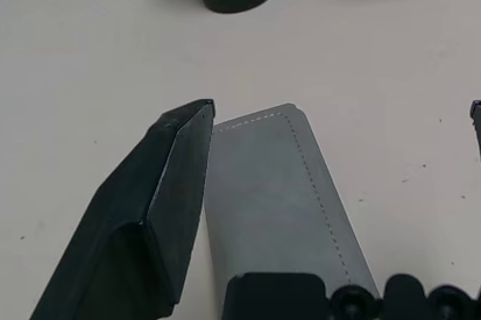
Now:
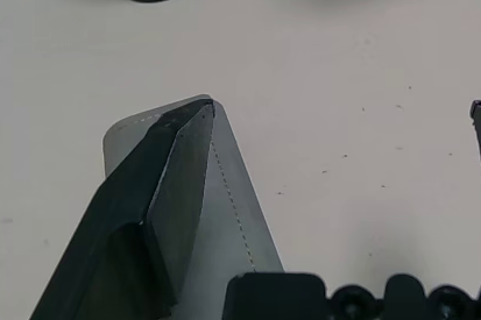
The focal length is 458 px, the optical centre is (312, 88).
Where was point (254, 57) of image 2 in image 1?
[331, 67]
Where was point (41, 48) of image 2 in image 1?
[133, 56]
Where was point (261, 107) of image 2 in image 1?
[340, 116]
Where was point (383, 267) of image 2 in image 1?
[467, 276]
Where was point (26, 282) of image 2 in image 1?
hidden
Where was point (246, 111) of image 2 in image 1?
[326, 119]
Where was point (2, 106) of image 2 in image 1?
[102, 109]
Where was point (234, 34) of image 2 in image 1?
[311, 44]
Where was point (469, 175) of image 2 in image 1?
out of view
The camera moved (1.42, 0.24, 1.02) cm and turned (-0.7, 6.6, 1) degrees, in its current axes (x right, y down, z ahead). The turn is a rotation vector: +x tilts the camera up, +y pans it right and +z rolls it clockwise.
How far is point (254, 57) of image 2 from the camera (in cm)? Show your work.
In image 1: (331, 67)
Lens distortion: small
With the camera's turn undone = (331, 67) rotated by (0.7, -6.6, -1) degrees = (278, 61)
Parallax in x = 278 - 254 = 24 px
Pixels from centre = 278 - 312 = -34 px
Depth = (focal length * move right - pixels from centre * move ahead) / parallax = (458 * 1.42 - (-34) * 1.02) / 24 = (650.36 - (-34.68)) / 24 = 685.04 / 24 = 28.5 cm
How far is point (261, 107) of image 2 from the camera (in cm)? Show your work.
In image 1: (340, 116)
Lens distortion: small
With the camera's turn undone = (340, 116) rotated by (0.7, -6.6, -1) degrees = (288, 110)
Parallax in x = 288 - 261 = 27 px
Pixels from centre = 288 - 312 = -24 px
Depth = (focal length * move right - pixels from centre * move ahead) / parallax = (458 * 1.42 - (-24) * 1.02) / 27 = (650.36 - (-24.48)) / 27 = 674.84 / 27 = 25.0 cm
